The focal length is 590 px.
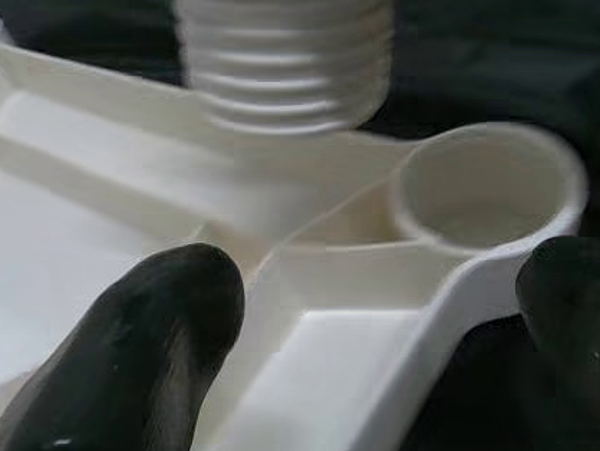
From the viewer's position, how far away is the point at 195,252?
3.76 inches

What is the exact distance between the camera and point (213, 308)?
8.6 centimetres

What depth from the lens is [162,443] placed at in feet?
0.218

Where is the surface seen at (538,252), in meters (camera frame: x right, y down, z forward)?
(0.040, 0.005, 0.096)

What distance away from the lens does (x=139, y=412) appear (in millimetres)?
61

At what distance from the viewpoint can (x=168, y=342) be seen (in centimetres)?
7.1

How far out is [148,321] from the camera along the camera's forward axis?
0.070 m

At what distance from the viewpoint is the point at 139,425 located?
0.060 metres

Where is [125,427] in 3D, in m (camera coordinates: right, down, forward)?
(-0.017, 0.020, 0.059)

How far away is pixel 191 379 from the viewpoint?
79 millimetres

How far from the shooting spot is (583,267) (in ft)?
0.268
